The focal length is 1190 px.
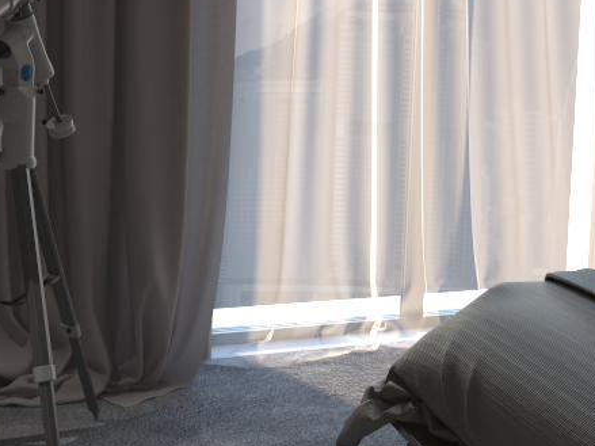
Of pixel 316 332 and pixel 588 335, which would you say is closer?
pixel 588 335

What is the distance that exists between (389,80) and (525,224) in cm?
79

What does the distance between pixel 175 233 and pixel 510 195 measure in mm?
1315

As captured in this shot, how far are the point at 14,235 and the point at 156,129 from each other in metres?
0.50

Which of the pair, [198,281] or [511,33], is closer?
[198,281]

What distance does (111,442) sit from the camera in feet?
10.7

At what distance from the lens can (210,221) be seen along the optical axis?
380 cm

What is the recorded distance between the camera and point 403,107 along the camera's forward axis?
4.07 m

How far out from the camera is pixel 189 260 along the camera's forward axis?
12.4 feet

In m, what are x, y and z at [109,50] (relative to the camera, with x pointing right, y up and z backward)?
(-0.55, 0.51, -3.58)

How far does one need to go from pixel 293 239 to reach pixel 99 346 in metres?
0.80

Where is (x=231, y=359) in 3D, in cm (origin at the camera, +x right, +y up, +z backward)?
(-21, -44, -396)

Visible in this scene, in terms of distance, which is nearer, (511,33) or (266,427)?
(266,427)

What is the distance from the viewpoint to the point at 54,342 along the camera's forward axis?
366cm

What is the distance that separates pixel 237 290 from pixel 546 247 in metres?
1.22

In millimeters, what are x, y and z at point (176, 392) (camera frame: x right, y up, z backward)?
(-353, -499, -3698)

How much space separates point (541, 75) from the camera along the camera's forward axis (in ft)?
14.0

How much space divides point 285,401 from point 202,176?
0.73 m

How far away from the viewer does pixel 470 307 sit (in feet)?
8.62

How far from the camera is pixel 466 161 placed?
165 inches

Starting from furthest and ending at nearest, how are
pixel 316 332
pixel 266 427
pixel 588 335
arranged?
pixel 316 332, pixel 266 427, pixel 588 335

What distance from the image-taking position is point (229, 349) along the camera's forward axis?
4040 mm

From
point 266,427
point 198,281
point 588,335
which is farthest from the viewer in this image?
point 198,281
